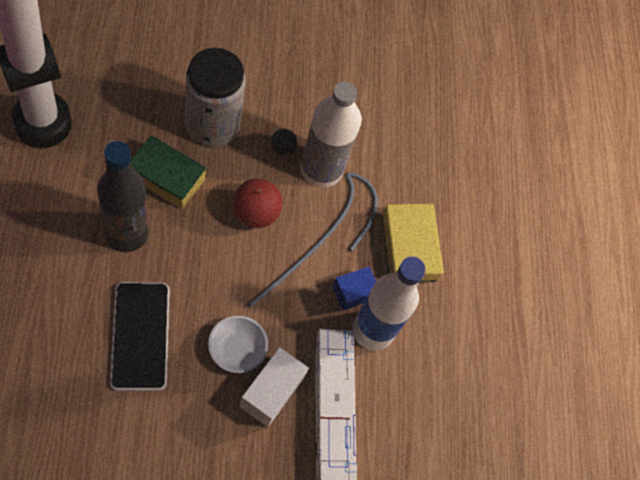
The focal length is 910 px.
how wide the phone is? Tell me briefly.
0.07 m
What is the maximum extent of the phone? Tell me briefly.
Approximately 0.15 m.
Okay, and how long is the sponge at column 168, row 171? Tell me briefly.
About 0.10 m.
